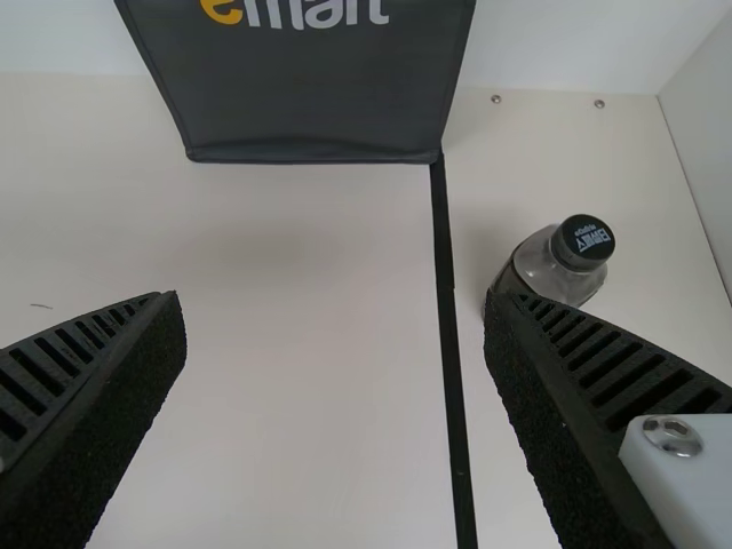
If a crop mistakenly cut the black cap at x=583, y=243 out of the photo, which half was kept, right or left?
left
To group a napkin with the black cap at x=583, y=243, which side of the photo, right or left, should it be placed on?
right
